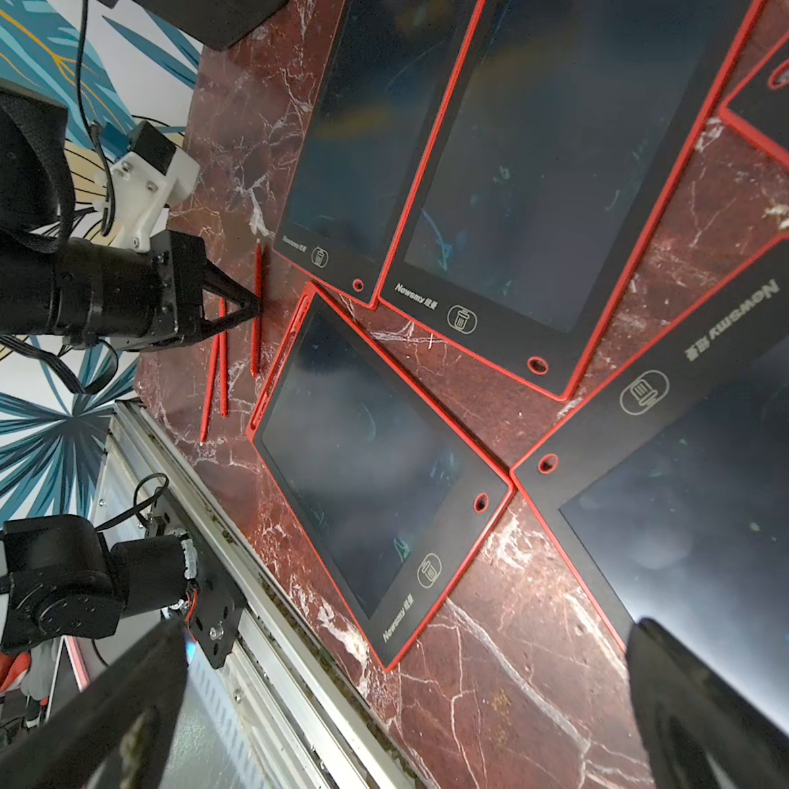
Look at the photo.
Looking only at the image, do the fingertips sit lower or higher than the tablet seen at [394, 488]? lower
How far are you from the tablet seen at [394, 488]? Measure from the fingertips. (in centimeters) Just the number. 18
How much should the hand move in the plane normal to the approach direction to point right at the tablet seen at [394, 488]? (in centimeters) 1 left and 9 down
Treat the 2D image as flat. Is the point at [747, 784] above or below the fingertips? below
